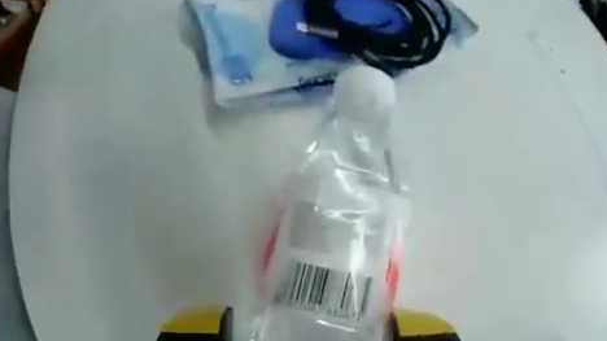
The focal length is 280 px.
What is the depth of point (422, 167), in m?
0.15
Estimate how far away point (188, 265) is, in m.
0.13
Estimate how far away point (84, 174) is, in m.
0.14
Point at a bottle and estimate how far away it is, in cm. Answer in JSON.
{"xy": [331, 259], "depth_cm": 8.6}
